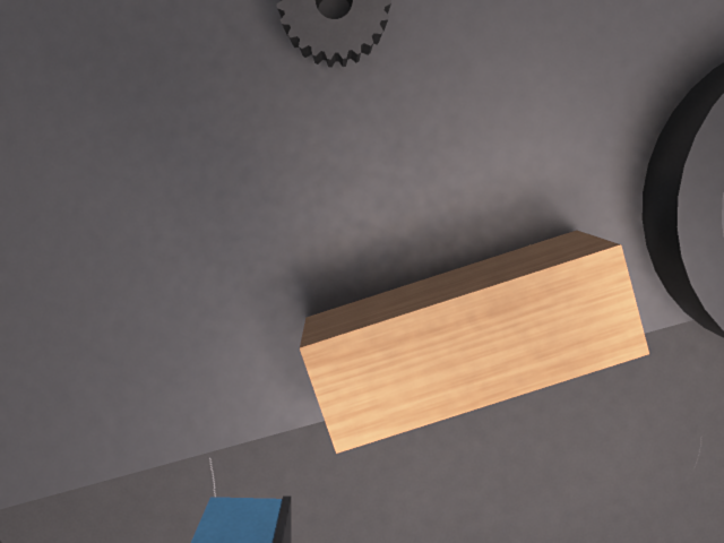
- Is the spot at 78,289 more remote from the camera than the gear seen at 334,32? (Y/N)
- Y.
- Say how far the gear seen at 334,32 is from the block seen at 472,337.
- About 9.3 centimeters.
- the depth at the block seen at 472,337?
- About 19.4 centimeters.
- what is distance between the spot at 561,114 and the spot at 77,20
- About 15.1 centimeters.
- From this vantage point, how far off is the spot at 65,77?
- About 21.3 centimeters.
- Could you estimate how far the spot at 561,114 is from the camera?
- About 22.0 centimeters.
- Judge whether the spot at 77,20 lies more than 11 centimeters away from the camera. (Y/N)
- Y.
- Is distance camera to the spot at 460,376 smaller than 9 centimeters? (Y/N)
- N.
